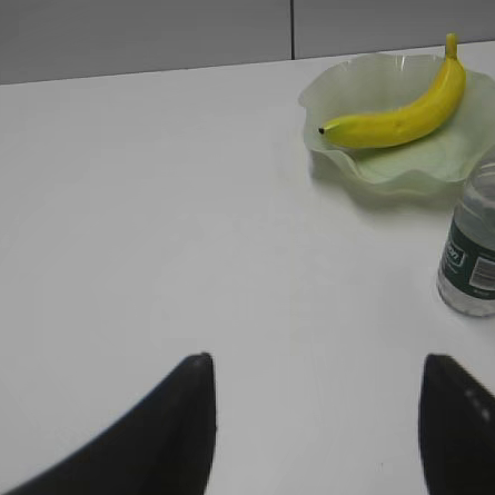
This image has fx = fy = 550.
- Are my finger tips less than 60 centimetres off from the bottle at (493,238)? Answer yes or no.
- yes
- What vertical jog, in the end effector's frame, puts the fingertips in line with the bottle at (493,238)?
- down 5.2 centimetres
